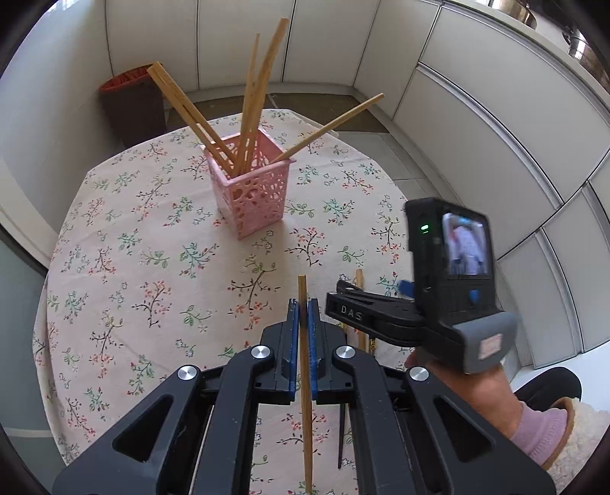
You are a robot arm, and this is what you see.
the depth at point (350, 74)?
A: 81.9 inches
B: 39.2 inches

B

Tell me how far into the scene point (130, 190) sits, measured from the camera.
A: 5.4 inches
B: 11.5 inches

B

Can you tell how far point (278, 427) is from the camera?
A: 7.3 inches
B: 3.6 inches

A

